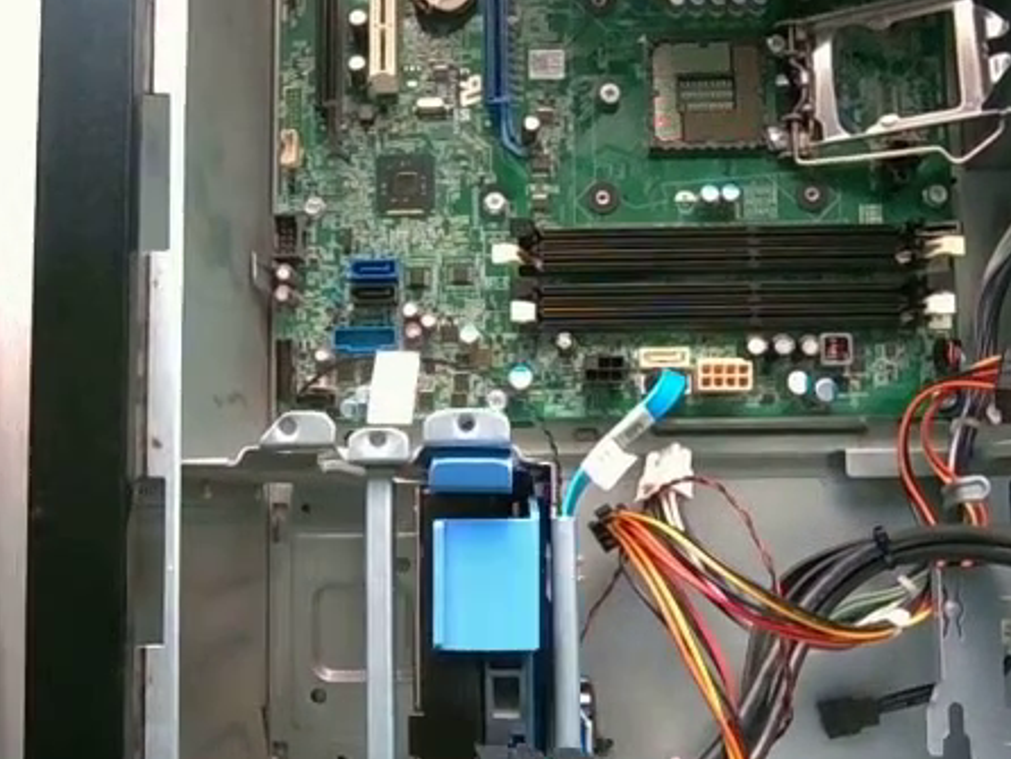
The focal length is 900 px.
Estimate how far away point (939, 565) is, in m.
0.268
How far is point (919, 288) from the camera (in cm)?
30.2
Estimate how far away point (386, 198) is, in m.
0.324
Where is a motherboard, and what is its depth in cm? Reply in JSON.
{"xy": [554, 191], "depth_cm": 32.3}
